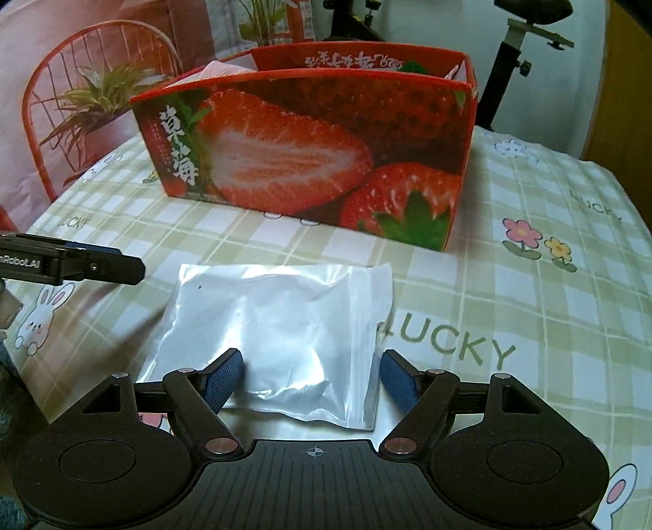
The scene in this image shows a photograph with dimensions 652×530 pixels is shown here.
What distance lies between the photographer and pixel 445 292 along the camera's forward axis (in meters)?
0.20

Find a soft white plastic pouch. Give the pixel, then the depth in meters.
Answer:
(281, 326), 0.163 meters

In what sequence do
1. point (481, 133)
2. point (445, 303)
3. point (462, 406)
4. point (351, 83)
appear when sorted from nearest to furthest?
point (462, 406)
point (351, 83)
point (445, 303)
point (481, 133)

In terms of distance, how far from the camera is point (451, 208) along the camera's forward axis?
18.8 cm

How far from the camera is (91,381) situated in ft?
0.58

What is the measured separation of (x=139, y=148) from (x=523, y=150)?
0.66 m

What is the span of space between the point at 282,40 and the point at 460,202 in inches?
34.21

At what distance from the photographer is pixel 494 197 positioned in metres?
0.26

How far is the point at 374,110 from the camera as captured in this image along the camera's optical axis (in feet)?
0.52

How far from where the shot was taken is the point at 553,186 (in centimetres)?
27.3

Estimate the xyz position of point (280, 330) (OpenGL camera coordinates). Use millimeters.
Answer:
(-17, -24, -161)

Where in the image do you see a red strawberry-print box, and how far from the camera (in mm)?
[326, 155], 200 mm

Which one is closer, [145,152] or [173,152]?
[173,152]

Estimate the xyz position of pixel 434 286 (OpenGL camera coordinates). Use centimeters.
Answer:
(8.5, -0.1, -20.1)

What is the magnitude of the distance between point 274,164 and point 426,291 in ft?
0.49

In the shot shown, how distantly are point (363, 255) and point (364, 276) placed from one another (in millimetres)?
32

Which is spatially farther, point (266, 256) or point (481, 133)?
point (481, 133)

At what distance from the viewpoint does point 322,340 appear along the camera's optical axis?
15.1cm

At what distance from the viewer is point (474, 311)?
0.598ft
